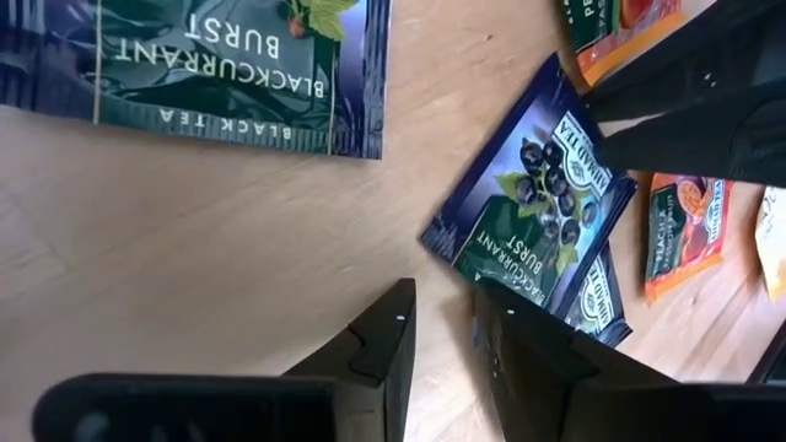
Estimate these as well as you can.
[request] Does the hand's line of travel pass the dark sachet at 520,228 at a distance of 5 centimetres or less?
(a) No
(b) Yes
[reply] (b) Yes
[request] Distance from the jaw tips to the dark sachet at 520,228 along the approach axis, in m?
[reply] 0.017 metres
